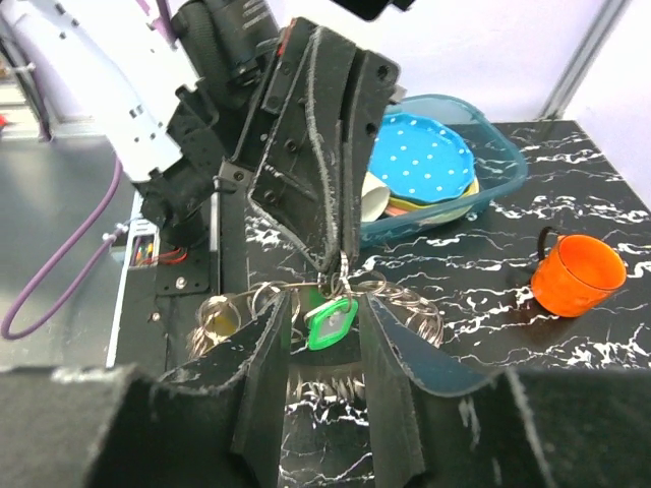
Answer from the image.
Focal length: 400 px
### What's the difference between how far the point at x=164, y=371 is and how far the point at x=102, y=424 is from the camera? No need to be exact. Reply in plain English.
Roughly 0.43m.

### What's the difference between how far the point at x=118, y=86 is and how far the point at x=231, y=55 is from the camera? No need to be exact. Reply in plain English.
Roughly 0.14m.

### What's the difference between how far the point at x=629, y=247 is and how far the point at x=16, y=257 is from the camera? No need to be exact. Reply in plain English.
Roughly 0.09m.

